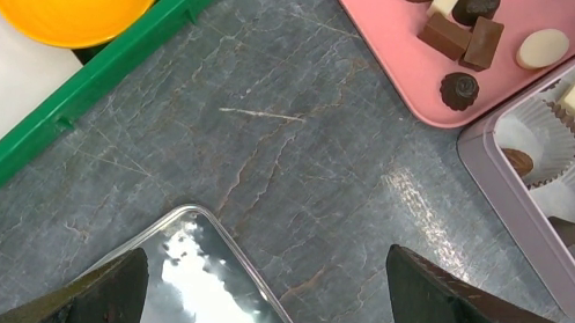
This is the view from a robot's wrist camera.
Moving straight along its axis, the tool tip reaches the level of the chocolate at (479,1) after 0.25m.
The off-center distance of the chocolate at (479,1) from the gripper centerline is 0.16m right.
